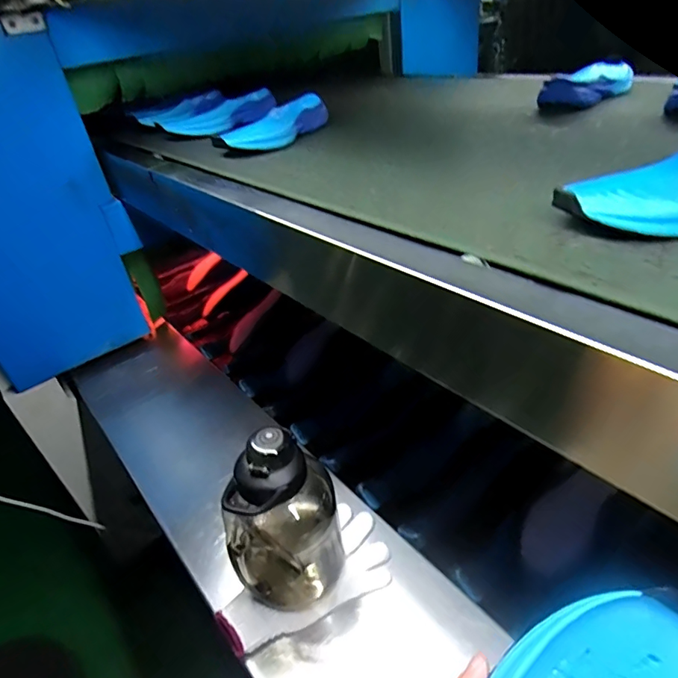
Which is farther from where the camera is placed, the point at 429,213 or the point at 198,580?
the point at 198,580

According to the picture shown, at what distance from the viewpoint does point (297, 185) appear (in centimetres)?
60.9

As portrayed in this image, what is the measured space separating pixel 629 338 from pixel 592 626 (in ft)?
0.506

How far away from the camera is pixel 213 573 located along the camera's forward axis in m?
0.623

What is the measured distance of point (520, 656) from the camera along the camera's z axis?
9.43 inches

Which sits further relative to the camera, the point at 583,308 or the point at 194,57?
the point at 194,57

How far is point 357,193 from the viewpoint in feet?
1.826

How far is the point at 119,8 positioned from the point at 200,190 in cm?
33.0

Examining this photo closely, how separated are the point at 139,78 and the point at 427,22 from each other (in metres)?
0.746

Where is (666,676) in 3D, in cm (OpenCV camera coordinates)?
(15.7, 16.2, 23.2)

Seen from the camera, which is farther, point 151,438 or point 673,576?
point 151,438

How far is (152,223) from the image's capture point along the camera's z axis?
90.3 cm

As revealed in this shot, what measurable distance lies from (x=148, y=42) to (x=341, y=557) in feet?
2.730

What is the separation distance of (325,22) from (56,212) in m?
0.722

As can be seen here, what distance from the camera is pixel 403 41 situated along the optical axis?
1.210m

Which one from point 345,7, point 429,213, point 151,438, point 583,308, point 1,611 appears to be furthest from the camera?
point 1,611

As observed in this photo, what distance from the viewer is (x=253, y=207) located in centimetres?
51.7

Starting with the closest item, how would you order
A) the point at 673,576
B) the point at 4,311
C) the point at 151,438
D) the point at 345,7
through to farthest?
1. the point at 673,576
2. the point at 151,438
3. the point at 4,311
4. the point at 345,7

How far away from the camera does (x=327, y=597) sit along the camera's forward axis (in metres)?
0.574

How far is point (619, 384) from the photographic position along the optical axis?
21.88 inches

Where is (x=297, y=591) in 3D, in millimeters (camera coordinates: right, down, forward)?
(-48, 290, 556)

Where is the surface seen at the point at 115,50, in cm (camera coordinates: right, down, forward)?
(-34.8, -44.9, 75.1)

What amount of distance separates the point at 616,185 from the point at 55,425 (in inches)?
39.96
